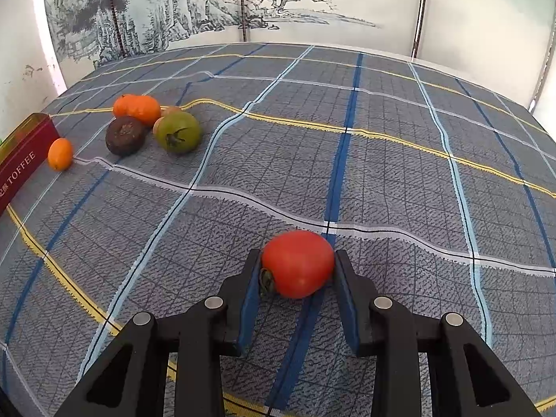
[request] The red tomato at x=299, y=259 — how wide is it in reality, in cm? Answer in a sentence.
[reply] For the red tomato at x=299, y=259, the width is 3.0 cm.
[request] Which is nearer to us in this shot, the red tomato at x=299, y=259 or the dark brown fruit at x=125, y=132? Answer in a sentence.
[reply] Measured from the camera, the closer of the red tomato at x=299, y=259 and the dark brown fruit at x=125, y=132 is the red tomato.
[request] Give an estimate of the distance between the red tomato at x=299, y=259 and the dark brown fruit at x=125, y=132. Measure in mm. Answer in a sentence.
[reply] As the crow flies, the red tomato at x=299, y=259 to the dark brown fruit at x=125, y=132 is 206 mm.
